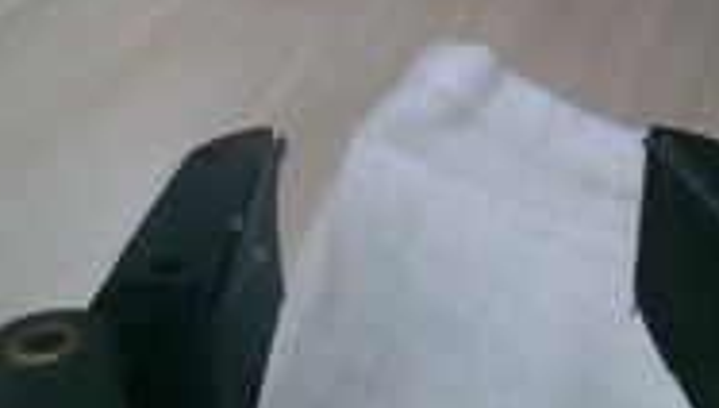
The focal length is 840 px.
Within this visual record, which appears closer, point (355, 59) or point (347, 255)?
point (347, 255)

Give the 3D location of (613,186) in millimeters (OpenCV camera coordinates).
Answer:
(64, -5, 210)

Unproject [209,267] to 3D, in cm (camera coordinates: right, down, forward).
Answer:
(-1.3, 0.5, 7.5)

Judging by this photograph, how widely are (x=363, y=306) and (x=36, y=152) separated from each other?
0.256 ft

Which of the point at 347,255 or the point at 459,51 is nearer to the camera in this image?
the point at 347,255

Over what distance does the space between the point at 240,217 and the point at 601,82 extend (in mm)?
168

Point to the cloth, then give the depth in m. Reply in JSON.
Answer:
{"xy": [471, 386], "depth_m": 0.178}

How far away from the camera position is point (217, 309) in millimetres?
74

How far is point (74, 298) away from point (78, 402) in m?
0.113

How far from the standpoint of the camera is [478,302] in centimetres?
18.8

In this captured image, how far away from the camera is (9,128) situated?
0.183 meters

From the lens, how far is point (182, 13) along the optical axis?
0.208 m

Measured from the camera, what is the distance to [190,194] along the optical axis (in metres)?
0.088

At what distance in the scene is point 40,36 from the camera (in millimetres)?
196

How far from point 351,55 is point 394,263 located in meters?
0.058

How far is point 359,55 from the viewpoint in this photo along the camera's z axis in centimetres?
21.3

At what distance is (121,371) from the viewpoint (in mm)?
67

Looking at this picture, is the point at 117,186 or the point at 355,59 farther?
the point at 355,59
